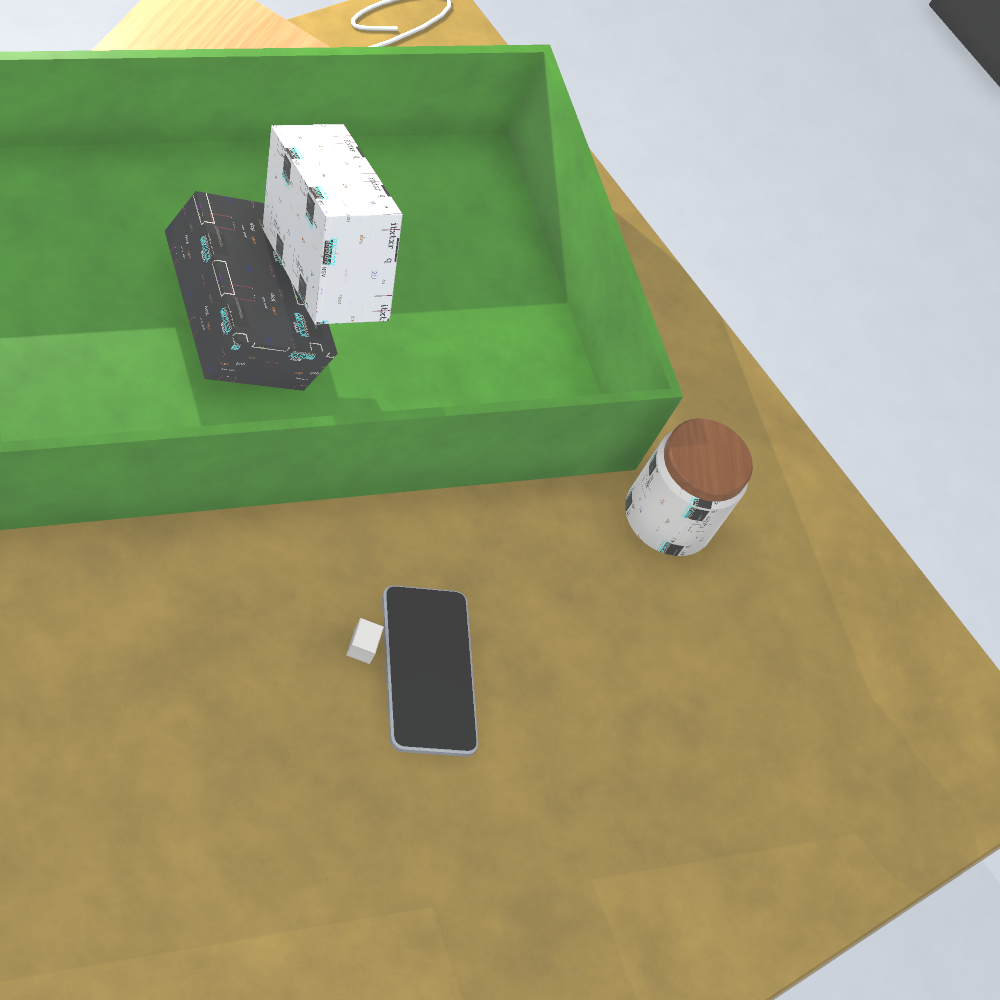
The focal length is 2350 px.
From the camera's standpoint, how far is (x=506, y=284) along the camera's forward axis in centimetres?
220.0

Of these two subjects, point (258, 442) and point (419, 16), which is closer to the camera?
point (258, 442)

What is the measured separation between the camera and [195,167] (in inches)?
85.04

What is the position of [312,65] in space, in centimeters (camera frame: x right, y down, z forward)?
(-17.0, -39.3, 212.9)

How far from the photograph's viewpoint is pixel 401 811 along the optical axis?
1.88 m

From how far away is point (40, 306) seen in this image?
2.03m

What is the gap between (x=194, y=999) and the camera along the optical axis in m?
1.75

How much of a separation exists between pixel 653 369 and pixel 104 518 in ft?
1.63

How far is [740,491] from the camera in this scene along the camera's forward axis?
2.03 metres

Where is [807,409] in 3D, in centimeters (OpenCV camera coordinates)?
(43.0, -12.7, 328.9)

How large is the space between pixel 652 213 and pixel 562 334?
1.25 m

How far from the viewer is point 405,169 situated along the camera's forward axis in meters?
2.24

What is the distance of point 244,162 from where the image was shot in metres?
2.18

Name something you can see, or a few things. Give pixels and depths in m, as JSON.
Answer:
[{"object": "phone", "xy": [429, 671], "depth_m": 1.946}, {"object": "box", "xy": [243, 297], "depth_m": 1.997}]

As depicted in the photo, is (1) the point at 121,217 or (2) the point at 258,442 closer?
(2) the point at 258,442

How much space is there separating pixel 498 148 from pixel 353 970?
864 millimetres

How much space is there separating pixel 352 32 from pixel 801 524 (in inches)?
25.97

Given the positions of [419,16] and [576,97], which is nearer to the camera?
[419,16]
